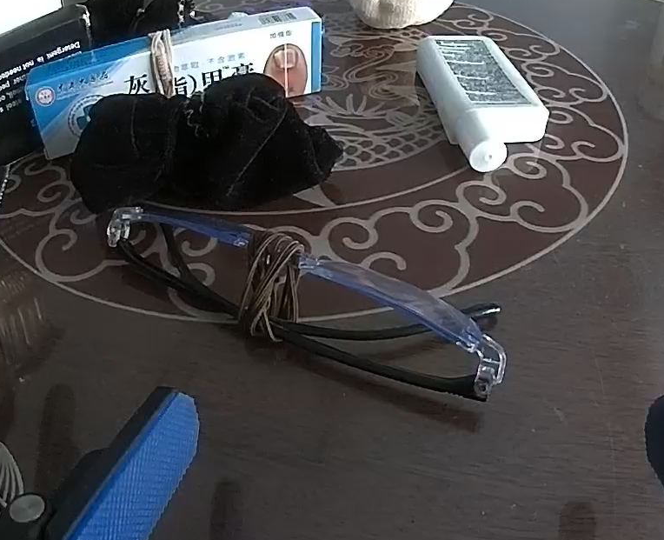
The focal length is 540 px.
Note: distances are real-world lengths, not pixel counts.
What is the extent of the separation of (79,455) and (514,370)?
11.8cm

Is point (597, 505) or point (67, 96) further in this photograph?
point (67, 96)

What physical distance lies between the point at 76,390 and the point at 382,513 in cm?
9.0

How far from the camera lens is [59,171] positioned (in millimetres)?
208

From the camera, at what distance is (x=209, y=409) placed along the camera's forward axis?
0.438ft

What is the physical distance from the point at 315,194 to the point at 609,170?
0.395 feet

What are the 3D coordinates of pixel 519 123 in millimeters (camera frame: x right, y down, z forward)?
(75, -59, 200)

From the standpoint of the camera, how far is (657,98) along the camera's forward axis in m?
0.242

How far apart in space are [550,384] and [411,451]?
0.042 meters

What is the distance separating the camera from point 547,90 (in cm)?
24.3

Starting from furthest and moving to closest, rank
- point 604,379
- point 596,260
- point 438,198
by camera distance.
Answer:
point 438,198 > point 596,260 > point 604,379

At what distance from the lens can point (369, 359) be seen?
0.465 ft

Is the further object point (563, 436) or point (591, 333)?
point (591, 333)

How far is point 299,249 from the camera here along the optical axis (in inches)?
5.35

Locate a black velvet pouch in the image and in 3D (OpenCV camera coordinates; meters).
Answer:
[201, 147], at (-0.045, -0.040, 0.172)

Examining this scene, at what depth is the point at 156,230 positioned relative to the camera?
0.591ft

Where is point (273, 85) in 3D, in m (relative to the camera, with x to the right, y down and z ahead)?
(-0.021, -0.063, 0.176)

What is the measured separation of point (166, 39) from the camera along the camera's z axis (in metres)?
0.200
